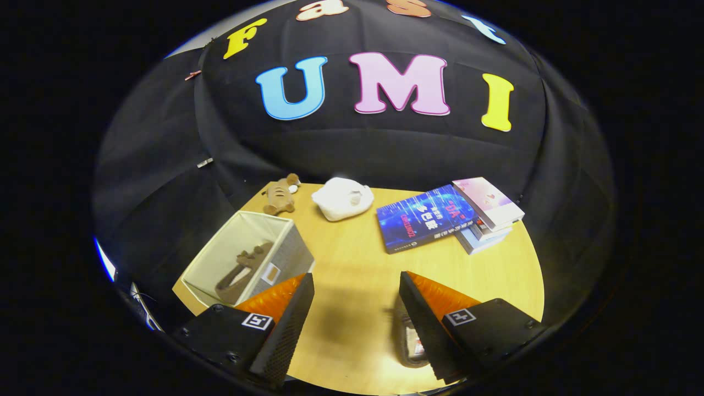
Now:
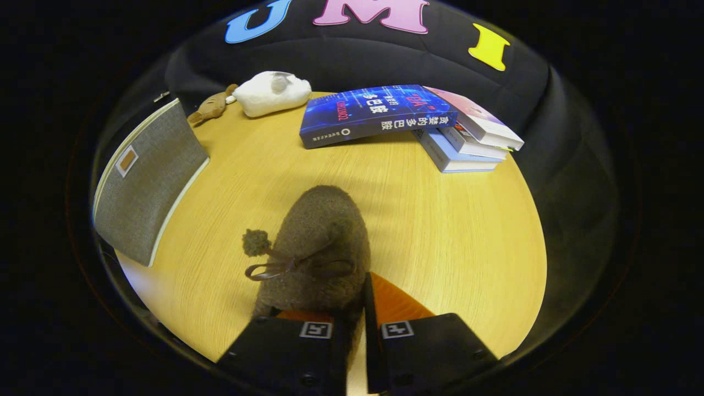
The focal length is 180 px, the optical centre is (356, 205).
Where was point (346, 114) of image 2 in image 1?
[412, 231]
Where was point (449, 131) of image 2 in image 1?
[472, 226]
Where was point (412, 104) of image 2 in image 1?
[450, 215]
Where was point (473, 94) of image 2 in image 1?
[487, 168]
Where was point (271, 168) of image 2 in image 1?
[371, 268]
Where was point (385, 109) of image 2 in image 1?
[435, 224]
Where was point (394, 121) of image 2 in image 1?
[441, 233]
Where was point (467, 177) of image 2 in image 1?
[485, 252]
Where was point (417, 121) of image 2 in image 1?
[454, 229]
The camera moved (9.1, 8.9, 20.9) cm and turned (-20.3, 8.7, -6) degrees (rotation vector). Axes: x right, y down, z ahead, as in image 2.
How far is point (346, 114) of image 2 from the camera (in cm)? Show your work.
Match in image 1: (412, 231)
Lens distortion: too large to triangulate
Estimated depth ≈ 25.6 cm
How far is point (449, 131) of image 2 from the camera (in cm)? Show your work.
Match in image 1: (472, 226)
Lens distortion: too large to triangulate
Estimated depth ≈ 25.7 cm
